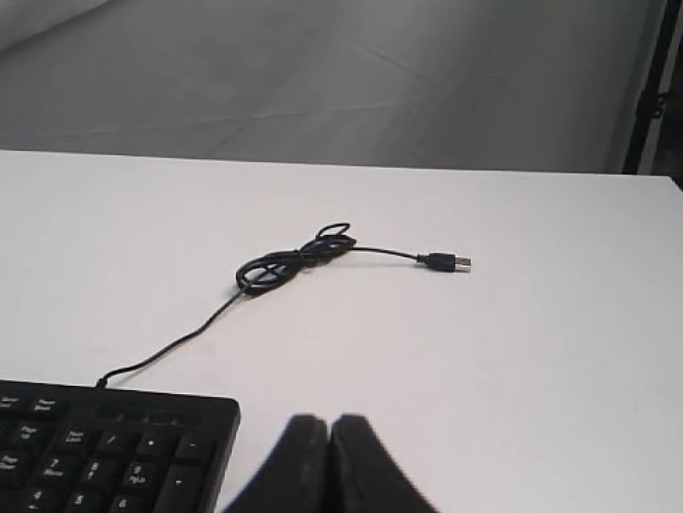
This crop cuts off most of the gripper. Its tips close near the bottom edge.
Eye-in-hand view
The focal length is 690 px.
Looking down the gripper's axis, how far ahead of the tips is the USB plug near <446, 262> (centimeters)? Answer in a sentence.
The along-axis distance from the fingertips to the USB plug near <446, 262> works out to 40cm.

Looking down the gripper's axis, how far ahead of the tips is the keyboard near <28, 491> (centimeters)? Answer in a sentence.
The along-axis distance from the fingertips to the keyboard near <28, 491> works out to 16cm.

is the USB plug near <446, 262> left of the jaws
No

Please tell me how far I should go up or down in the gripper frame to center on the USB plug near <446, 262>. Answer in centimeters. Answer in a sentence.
The up/down offset of the USB plug near <446, 262> from the tool axis, in the end effector's frame, is 8cm down.

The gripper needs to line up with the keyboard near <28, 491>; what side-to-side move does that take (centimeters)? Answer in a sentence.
The left/right gap between the gripper fingers and the keyboard near <28, 491> measures 13cm left.

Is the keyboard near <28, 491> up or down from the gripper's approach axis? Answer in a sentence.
In the tool frame, the vertical direction toward the keyboard near <28, 491> is down.

